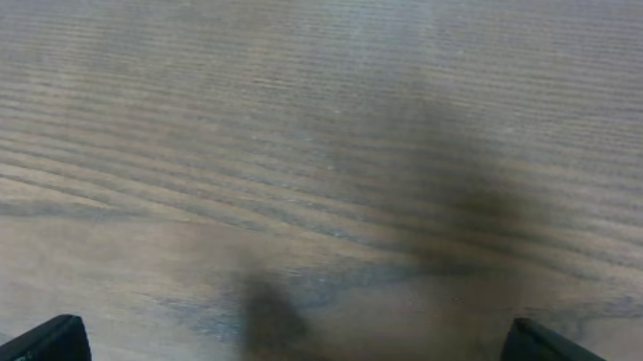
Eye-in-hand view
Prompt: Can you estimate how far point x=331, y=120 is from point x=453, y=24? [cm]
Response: Roughly 8.8 centimeters in a straight line.

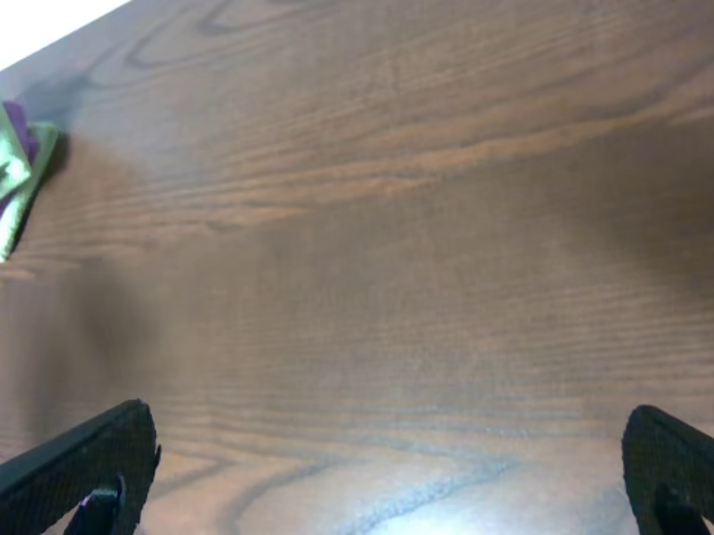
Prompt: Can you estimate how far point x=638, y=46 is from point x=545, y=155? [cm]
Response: Roughly 8.6 centimeters in a straight line.

